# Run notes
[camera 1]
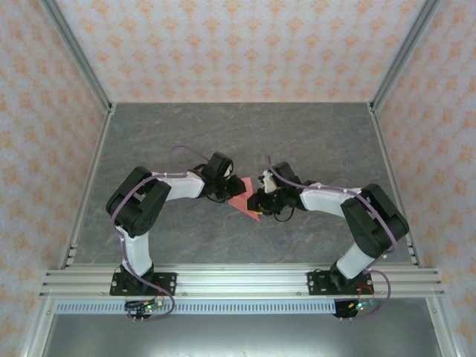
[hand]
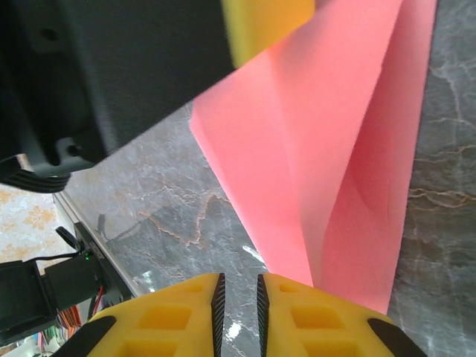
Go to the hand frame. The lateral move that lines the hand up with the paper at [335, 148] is 3.1 cm right.
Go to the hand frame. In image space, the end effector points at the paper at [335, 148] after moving up.
